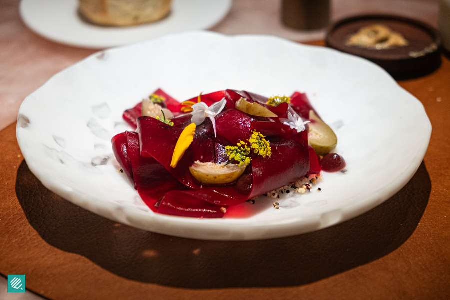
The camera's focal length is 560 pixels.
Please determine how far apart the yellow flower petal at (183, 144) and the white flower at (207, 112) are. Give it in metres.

approx 0.024 metres

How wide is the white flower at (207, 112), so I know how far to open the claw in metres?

My estimate is 0.020 metres.

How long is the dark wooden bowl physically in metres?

It's 0.085 metres long.

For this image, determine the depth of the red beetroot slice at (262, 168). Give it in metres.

It's roughly 0.276 metres from the lens.

